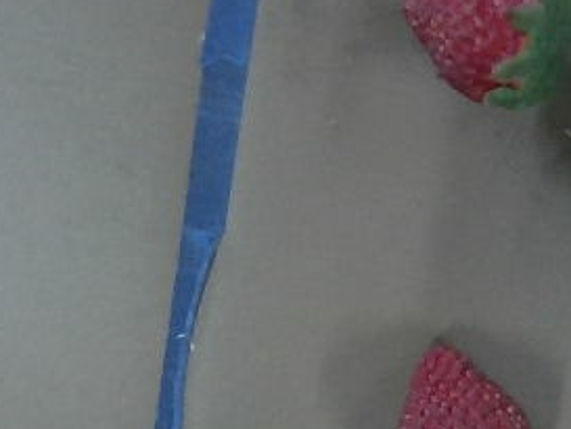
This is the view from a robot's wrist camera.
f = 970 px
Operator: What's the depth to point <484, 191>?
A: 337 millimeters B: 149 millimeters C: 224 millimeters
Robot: C
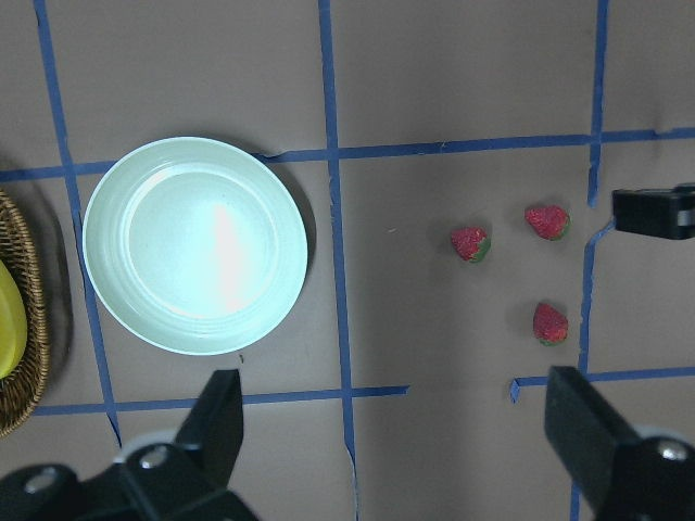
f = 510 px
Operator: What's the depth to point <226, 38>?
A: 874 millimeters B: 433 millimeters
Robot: B
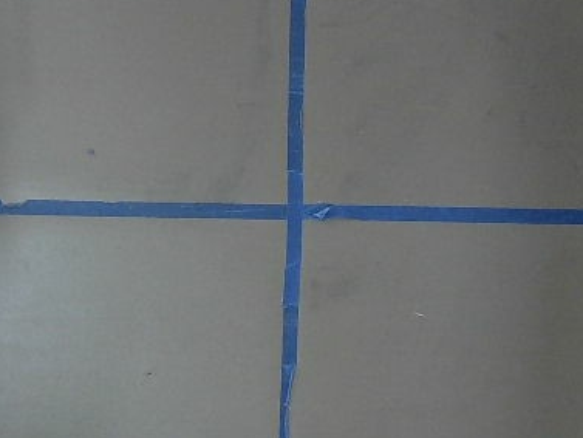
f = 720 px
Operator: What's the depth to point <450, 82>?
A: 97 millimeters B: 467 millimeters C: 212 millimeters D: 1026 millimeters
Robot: B
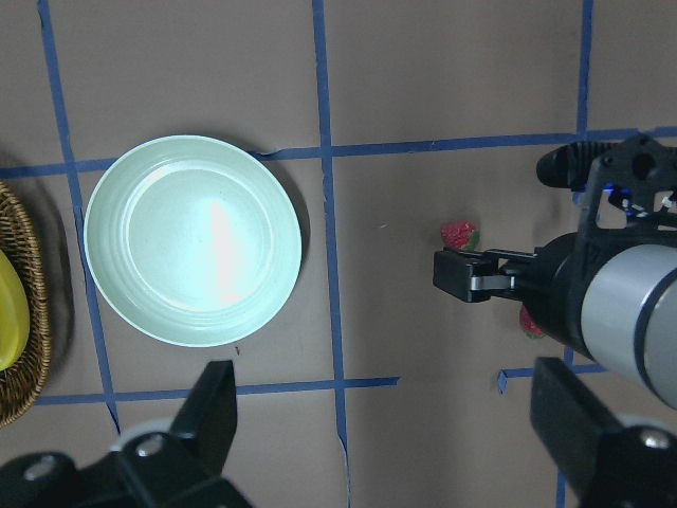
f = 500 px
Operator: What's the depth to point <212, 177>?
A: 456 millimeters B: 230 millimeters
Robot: A
